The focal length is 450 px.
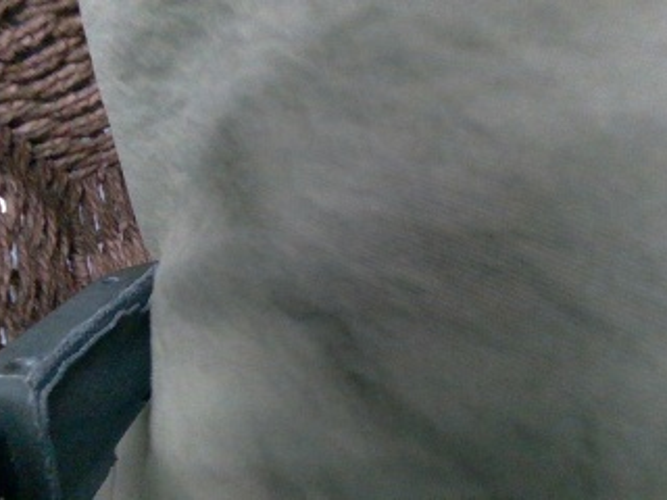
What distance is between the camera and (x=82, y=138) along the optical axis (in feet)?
0.576

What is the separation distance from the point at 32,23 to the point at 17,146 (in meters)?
0.048

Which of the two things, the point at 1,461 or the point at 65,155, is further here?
the point at 65,155

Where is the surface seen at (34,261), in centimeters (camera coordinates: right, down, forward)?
(-9.8, 0.4, 15.1)

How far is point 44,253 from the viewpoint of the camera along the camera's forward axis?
6.20 inches

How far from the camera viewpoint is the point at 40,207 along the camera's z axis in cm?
16.3

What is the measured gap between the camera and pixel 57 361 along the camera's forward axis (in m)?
0.061

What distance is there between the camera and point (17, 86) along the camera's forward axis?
148 mm

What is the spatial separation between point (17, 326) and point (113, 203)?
2.95 inches

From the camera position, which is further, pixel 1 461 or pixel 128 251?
pixel 128 251

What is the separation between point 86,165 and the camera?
0.188 meters

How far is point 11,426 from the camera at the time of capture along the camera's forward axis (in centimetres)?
5.7

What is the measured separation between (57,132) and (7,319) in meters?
0.075

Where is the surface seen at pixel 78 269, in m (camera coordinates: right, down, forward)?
(-0.098, 0.008, 0.177)

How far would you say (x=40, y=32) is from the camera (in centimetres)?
13.6

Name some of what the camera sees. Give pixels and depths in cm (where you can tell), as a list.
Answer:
- basket weave (3, 178): 14.7 cm
- cloth (472, 259)

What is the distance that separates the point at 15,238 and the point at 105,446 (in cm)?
10.4

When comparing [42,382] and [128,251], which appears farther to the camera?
[128,251]
